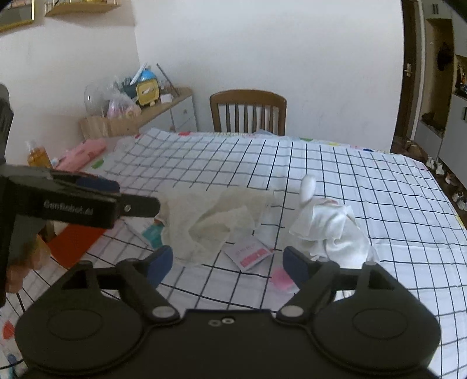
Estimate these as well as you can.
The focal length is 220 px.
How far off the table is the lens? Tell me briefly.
It's 25.7 centimetres up.

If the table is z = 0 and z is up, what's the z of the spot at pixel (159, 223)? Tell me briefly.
Its height is 2.4 centimetres.

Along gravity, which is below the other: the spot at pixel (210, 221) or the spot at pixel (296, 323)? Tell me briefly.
The spot at pixel (210, 221) is lower.

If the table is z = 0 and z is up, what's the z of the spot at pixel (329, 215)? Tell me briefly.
It's 10.3 centimetres up.

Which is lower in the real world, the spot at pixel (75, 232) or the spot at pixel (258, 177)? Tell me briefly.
It's the spot at pixel (258, 177).

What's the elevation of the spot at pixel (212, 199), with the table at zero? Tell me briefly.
It's 3.3 centimetres up.

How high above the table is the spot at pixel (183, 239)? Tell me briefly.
It's 2.9 centimetres up.

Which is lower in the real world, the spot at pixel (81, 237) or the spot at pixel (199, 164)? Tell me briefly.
The spot at pixel (199, 164) is lower.

